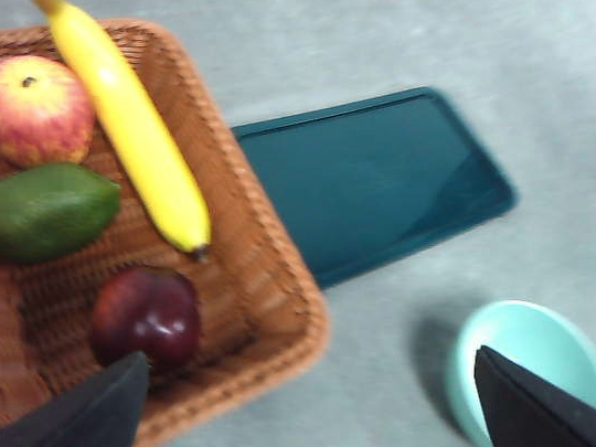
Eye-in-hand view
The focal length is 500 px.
[INFO] the green fruit @ [45, 210] forward separation from the gripper tips along the gripper's axis: 18 cm.
[INFO] gap fingertips the brown wicker basket @ [270, 275]: 21 cm.
[INFO] lateral move to align with the green fruit @ [45, 210]: Left by 16 cm.
[INFO] the plum @ [147, 315] lateral position vs fingertips: Left by 9 cm.
[INFO] estimated depth of the plum @ [147, 315]: 28 cm.
